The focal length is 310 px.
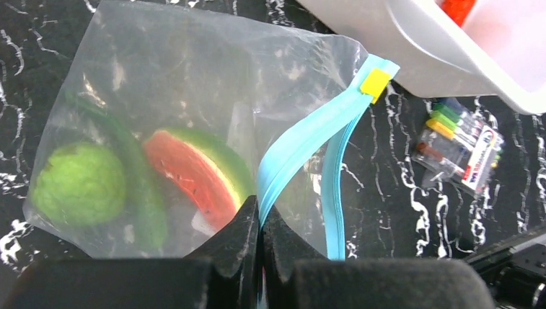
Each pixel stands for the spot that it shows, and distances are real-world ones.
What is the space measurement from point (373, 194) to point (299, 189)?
0.355ft

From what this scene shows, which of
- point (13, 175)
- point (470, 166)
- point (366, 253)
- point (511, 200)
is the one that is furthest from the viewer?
point (511, 200)

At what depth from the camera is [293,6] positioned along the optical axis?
1.194 ft

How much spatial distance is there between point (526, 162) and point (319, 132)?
0.546 meters

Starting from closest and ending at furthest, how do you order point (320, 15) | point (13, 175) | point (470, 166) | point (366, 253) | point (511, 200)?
point (13, 175)
point (320, 15)
point (366, 253)
point (470, 166)
point (511, 200)

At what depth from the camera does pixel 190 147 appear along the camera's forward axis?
297 millimetres

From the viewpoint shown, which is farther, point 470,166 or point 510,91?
point 470,166

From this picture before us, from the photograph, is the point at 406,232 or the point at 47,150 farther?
the point at 406,232

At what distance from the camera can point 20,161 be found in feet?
0.923

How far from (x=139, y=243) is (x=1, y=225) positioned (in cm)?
12.4

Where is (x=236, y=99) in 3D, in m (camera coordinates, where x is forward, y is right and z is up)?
(0.325, -0.038, 0.057)

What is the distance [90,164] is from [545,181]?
673mm

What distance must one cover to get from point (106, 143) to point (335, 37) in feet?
0.886

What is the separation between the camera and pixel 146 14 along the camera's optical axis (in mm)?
311

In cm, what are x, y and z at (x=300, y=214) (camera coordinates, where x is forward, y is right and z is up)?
(38.0, 3.3, -7.3)

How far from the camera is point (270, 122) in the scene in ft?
1.064

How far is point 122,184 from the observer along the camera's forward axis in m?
0.300

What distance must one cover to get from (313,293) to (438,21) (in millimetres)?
287

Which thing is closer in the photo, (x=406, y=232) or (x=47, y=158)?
(x=47, y=158)

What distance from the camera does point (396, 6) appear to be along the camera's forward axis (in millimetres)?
261

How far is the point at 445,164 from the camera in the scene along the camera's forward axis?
1.428ft

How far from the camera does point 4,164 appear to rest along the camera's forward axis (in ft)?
0.910

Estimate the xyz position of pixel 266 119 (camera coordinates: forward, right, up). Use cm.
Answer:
(32.4, -0.7, 3.6)
